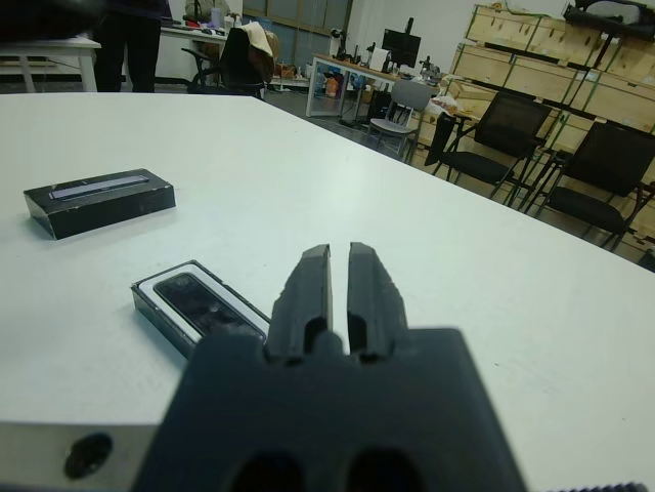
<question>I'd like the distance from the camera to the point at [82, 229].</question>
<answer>Estimated at 1ft.</answer>
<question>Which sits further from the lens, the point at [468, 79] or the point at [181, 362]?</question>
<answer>The point at [468, 79] is farther.</answer>
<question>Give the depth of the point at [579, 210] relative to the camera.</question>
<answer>7ft or so.</answer>
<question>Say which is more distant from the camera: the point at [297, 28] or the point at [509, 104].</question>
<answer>I'd go with the point at [297, 28].</answer>
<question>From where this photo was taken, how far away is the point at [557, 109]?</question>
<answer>Roughly 8ft from the viewpoint.</answer>
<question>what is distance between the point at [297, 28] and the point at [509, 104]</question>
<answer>It's about 11ft.</answer>
